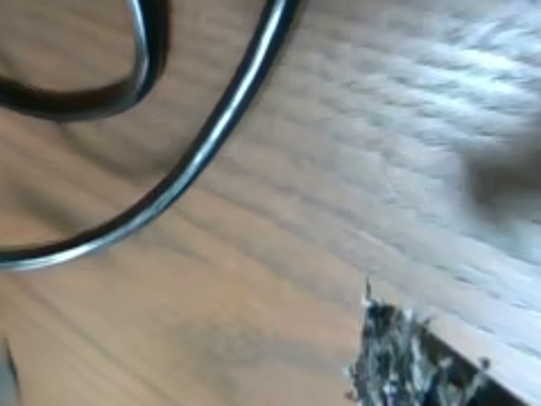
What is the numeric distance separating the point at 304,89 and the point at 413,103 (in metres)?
0.016

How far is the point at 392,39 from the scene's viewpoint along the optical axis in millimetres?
95

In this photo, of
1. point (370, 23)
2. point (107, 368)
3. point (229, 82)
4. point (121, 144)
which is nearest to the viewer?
point (370, 23)

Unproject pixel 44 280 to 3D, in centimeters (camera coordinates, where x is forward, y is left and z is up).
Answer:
(21.1, 6.7, -2.3)

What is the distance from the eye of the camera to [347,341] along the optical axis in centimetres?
14.4

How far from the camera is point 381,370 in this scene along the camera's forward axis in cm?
9.4

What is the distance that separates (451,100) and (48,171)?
0.337 feet

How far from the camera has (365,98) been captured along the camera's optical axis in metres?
0.104

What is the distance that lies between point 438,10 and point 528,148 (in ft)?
0.067

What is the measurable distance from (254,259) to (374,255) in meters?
0.028

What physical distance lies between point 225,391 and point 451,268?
0.287ft

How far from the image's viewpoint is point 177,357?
0.190 meters

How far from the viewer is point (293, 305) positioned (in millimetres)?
146

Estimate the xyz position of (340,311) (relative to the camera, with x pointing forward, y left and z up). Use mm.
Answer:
(139, -12, -19)

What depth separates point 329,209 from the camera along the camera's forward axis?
123 millimetres

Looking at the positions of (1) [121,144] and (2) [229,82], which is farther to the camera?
(1) [121,144]

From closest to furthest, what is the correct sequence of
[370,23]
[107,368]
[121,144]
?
[370,23] → [121,144] → [107,368]

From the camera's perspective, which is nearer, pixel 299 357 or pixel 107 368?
pixel 299 357

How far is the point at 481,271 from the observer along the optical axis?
114 mm

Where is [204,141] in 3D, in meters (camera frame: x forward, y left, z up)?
(0.125, 0.011, 0.010)

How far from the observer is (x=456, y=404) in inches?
3.26

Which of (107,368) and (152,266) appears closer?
(152,266)
